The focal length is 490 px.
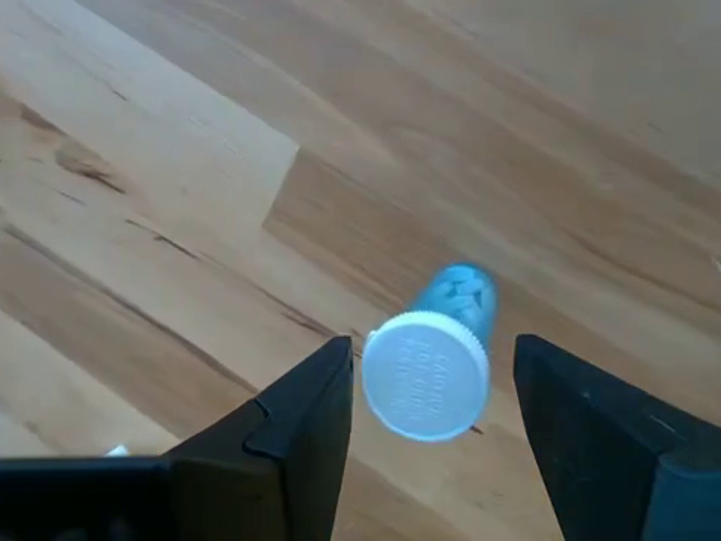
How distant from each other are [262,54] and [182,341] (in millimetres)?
109

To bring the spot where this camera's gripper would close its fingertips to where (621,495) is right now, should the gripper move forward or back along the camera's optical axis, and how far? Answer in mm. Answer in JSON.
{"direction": "back", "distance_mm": 45}

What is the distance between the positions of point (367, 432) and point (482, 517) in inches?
2.01

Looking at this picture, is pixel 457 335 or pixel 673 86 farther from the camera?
pixel 673 86

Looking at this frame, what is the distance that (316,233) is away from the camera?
6.48 inches

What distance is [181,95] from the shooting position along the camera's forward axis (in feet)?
0.553

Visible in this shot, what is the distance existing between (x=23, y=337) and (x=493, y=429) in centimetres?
20.1

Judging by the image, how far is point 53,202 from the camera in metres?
0.197

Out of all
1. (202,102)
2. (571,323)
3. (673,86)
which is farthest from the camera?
(202,102)

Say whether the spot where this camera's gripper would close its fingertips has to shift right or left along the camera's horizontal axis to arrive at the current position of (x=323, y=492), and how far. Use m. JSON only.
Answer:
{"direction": "left", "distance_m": 0.024}

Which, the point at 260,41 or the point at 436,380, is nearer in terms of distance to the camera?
the point at 436,380

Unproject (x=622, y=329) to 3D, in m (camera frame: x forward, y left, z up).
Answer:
(0.140, -0.079, -0.018)

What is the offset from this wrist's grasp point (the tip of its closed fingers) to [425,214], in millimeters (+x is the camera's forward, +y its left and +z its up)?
(43, -2, 36)

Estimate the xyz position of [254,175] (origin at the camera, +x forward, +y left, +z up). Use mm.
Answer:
(167, 35, 32)

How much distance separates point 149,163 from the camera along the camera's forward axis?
0.179 meters

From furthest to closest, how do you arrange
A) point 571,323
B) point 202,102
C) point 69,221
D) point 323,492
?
1. point 69,221
2. point 202,102
3. point 571,323
4. point 323,492

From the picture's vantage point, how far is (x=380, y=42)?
0.144 metres

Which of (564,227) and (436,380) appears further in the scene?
(564,227)

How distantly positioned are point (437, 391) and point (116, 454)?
0.183 metres

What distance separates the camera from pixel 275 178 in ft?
0.540

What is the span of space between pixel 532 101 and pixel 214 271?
122mm

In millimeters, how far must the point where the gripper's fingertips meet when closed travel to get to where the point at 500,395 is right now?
61

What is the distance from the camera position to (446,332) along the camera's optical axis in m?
0.091

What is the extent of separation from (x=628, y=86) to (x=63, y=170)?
19.6 centimetres

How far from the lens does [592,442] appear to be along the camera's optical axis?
70 millimetres

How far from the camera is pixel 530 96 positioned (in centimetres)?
13.4

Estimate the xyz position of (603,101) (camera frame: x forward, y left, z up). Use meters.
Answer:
(0.128, -0.067, 0.046)
